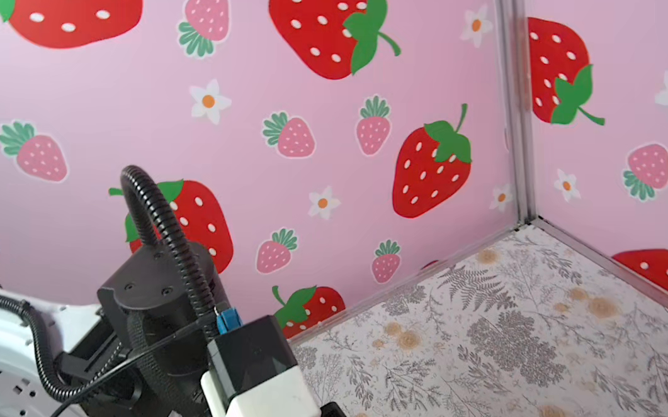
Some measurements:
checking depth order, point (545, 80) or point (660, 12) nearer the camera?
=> point (660, 12)
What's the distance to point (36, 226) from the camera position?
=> 65.2 cm
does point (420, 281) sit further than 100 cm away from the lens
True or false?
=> false
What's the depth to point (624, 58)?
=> 60.3 cm
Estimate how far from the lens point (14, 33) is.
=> 55.9 cm
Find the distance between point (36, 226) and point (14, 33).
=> 26.3 cm
